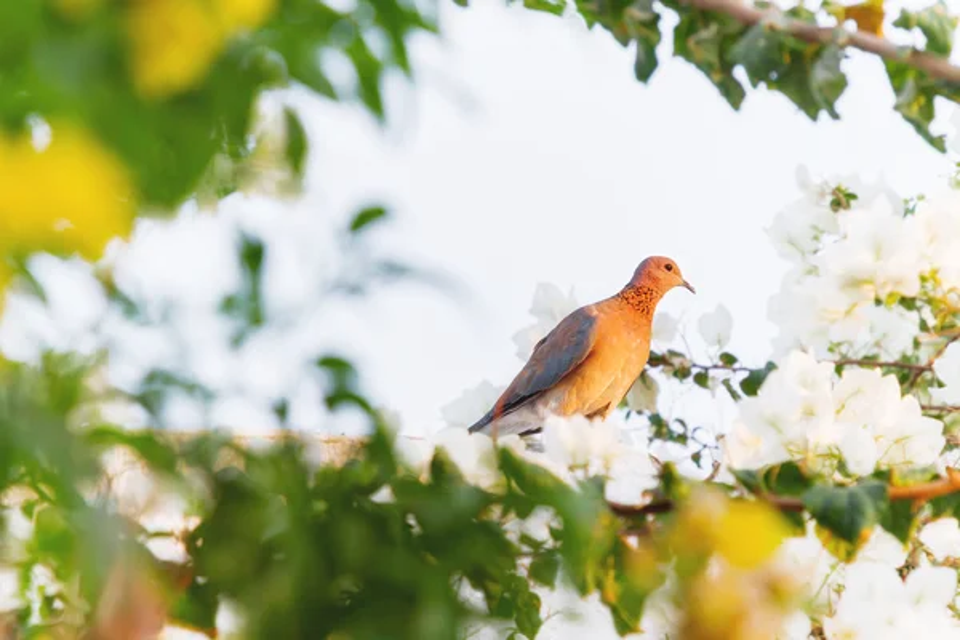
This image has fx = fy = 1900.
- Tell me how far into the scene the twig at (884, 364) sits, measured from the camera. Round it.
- approximately 152 centimetres
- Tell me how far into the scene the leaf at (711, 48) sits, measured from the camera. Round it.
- approximately 147 centimetres
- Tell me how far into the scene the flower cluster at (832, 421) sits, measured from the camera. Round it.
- approximately 138 centimetres
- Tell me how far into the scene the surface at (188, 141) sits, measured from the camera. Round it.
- approximately 89 centimetres
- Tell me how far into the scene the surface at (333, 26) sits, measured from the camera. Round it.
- approximately 96 centimetres
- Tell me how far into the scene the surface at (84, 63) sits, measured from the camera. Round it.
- approximately 82 centimetres
